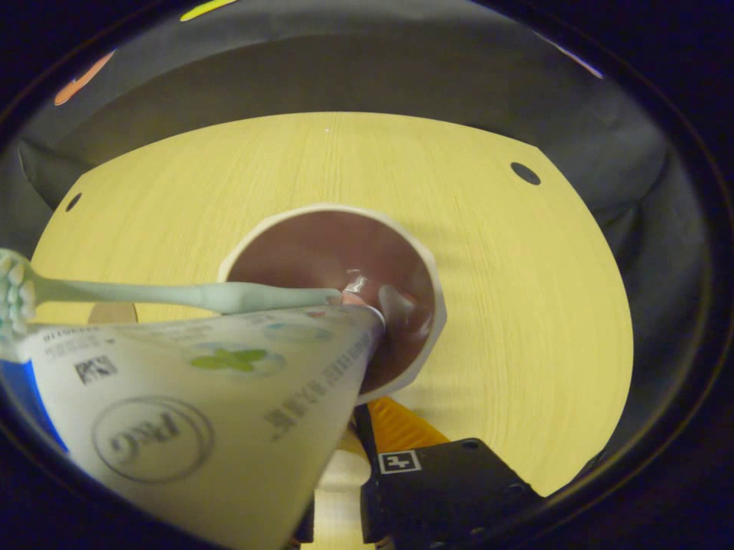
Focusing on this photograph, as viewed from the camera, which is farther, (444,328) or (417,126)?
(417,126)

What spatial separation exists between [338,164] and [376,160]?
45 millimetres

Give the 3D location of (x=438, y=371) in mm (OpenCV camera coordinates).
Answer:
(55, 81, 166)

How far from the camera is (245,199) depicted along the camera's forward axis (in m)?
0.22

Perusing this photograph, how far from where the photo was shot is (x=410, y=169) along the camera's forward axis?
0.25 m

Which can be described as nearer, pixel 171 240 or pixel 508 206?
pixel 171 240

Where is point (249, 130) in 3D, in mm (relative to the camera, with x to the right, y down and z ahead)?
(-168, -253, 277)

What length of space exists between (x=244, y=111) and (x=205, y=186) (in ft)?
0.66

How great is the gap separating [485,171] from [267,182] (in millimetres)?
271

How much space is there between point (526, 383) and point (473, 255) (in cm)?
14.4

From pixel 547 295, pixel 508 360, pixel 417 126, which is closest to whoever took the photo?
pixel 508 360

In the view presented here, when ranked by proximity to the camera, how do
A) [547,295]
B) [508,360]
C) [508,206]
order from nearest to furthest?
[508,360], [547,295], [508,206]

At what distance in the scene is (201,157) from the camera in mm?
245

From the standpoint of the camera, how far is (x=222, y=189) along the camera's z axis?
0.722ft

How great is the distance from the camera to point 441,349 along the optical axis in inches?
6.82

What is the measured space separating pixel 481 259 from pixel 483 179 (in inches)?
5.32

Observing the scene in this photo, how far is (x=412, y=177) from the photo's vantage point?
0.812 ft

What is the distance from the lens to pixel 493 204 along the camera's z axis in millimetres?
244

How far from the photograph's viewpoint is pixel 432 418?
0.491 ft

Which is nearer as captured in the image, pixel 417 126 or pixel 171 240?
pixel 171 240

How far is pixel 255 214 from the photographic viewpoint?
0.21 meters

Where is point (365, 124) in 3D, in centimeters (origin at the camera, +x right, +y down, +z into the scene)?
(0.4, -25.1, 29.6)

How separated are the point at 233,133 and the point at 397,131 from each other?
0.804 feet
